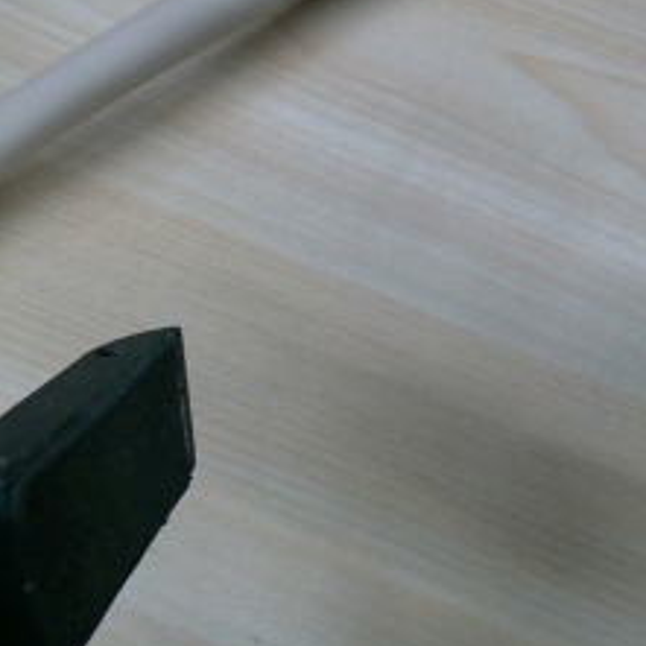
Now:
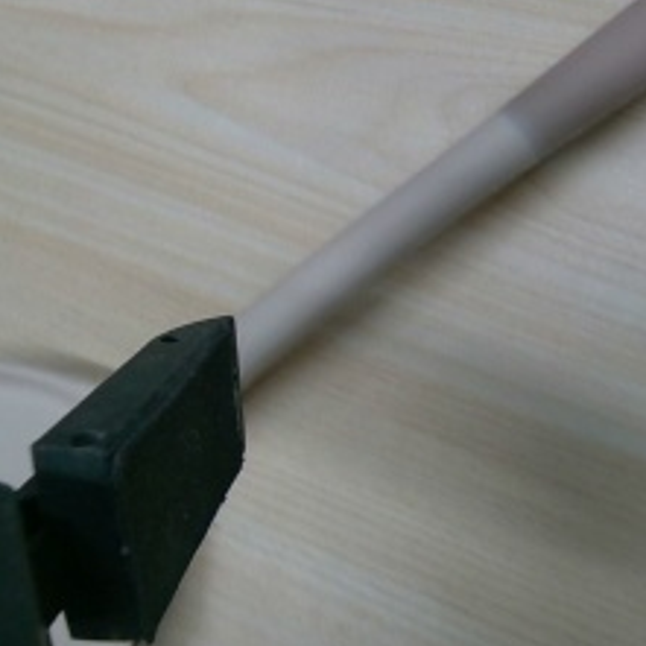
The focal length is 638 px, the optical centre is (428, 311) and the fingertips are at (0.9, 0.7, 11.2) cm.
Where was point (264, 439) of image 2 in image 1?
out of view
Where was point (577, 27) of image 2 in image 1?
out of view
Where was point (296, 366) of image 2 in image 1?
[28, 193]
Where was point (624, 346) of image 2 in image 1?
[359, 185]
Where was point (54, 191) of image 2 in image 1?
out of view
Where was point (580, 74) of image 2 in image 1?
out of view
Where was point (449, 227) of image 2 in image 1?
[203, 71]
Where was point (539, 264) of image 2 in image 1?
[287, 110]
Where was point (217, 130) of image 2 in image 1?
out of view
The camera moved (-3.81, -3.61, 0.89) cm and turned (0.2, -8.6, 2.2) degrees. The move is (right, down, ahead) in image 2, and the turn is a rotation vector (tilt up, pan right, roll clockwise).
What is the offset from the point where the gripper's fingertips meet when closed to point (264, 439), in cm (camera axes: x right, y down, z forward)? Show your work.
Match in image 1: out of view, so can't triangulate
Estimated depth ≈ 14.8 cm
Right of the camera = (x - centre x) · depth / focal length = (264 - 428) · 14.8 / 638 = -3.8 cm
Down from the camera = (y - centre y) · depth / focal length = (439 - 311) · 14.8 / 638 = 3.0 cm
From the fingertips = (right, down, depth) - fingertips = (-3.8, 3.0, 14.8) - (0.9, 0.7, 11.2) = (-4.7, 2.3, 3.6) cm
Is that point where the fingertips would close? no
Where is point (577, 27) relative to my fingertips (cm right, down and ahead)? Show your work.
Match in image 1: out of view, so can't triangulate
Estimated depth ≈ 16.0 cm
Right of the camera = (x - centre x) · depth / focal length = (577 - 428) · 16.0 / 638 = 3.7 cm
Down from the camera = (y - centre y) · depth / focal length = (27 - 311) · 16.0 / 638 = -7.1 cm
From the fingertips = (right, down, depth) - fingertips = (3.7, -7.1, 16.0) - (0.9, 0.7, 11.2) = (2.8, -7.8, 4.8) cm
Is that point where the fingertips would close? no
